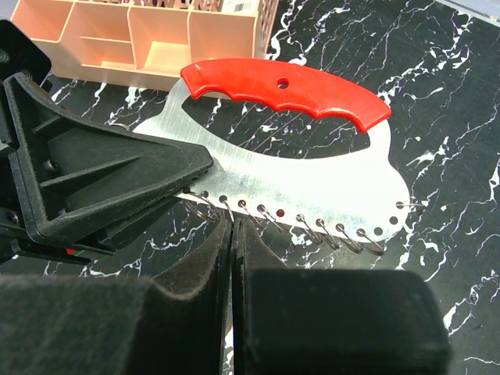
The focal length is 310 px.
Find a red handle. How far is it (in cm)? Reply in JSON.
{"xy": [280, 85], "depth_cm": 17.0}
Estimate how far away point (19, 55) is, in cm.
19.6
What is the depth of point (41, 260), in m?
0.409
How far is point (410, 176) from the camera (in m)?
0.372
